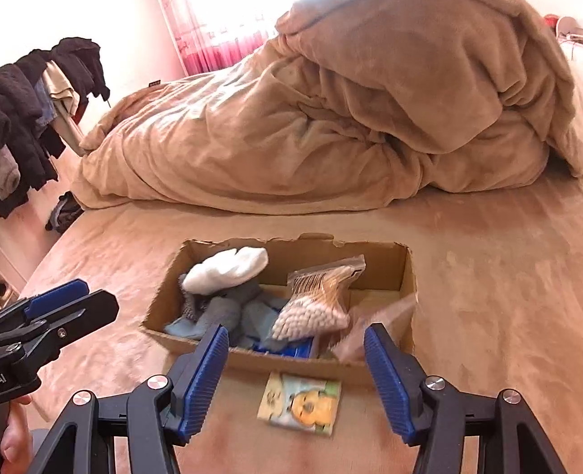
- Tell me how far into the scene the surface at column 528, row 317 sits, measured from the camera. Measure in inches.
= 8.3
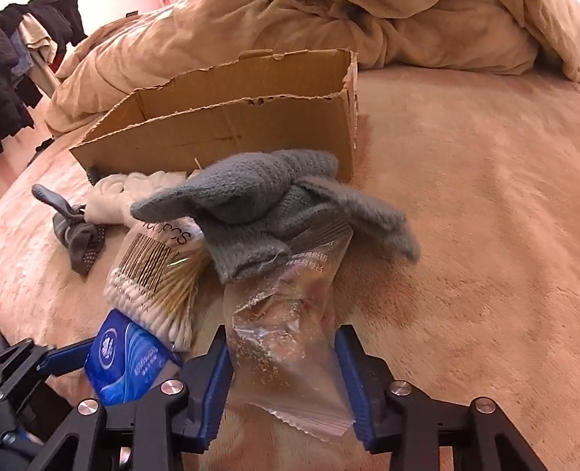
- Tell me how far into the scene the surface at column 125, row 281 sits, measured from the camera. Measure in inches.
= 5.8
